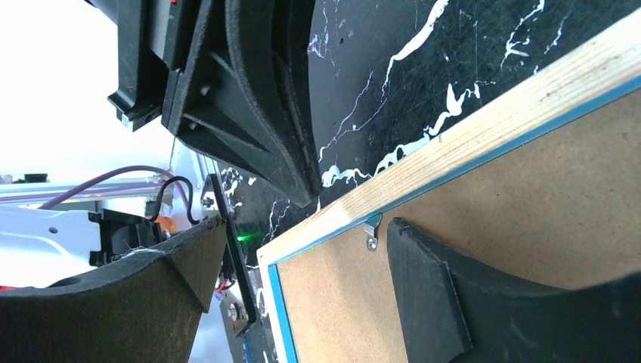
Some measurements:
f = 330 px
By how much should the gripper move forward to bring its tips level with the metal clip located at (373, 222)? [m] Around 0.006 meters to go.
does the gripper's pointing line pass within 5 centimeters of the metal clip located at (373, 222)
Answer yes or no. yes
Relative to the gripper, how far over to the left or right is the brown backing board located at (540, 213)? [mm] 76 millimeters right or so.
